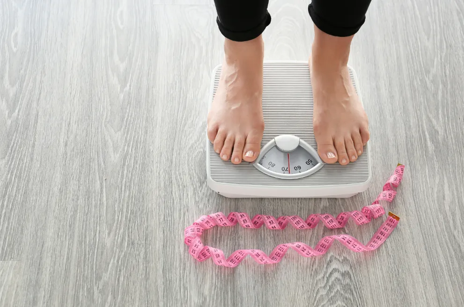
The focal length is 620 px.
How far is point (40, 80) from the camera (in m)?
1.112
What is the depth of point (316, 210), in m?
1.021
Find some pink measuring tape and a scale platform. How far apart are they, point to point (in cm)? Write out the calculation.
Pink measuring tape: pixel (296, 224), depth ≈ 99.9 cm
Scale platform: pixel (286, 146), depth ≈ 97.1 cm
Offset in the image plane ≈ 12.6 cm
Depth offset = 99.9 - 97.1 = 2.8 cm
Straight-line distance = √(offset in the image plane² + depth offset²) = √(12.6² + 2.8²) = 12.9 cm
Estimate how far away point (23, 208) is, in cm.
101.3
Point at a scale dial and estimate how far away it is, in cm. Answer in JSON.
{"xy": [288, 158], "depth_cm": 97.4}
